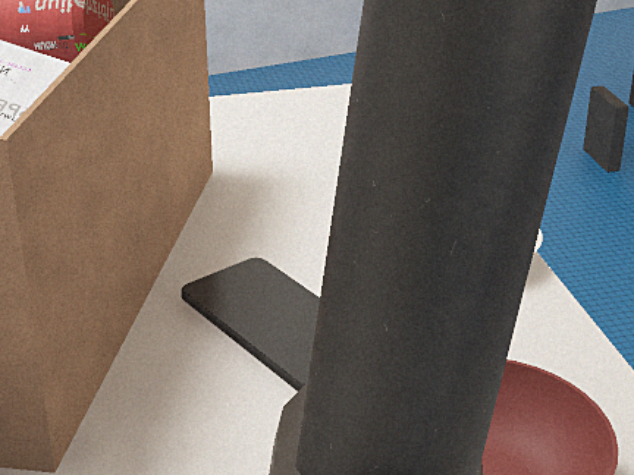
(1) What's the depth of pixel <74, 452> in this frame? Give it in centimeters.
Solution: 68.9 cm, roughly.
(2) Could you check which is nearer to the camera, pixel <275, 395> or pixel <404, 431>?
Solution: The closer one is pixel <404, 431>.
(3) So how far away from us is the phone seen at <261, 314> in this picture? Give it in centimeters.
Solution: It's about 80.1 cm away.
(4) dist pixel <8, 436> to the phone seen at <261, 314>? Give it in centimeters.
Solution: 20.7 cm
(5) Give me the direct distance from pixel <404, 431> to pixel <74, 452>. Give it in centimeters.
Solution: Somewhere around 35.8 cm.
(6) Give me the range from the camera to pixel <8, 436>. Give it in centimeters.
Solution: 66.4 cm.
